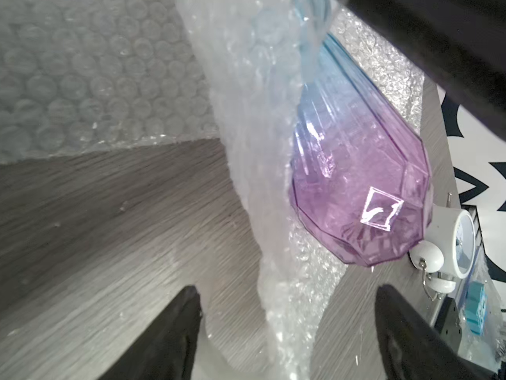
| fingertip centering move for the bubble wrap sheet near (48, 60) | 0.096 meters to the left and 0.071 meters up |
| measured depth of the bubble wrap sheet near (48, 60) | 0.106 meters |
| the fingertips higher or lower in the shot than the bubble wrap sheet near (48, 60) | lower |
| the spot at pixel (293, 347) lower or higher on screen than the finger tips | lower |
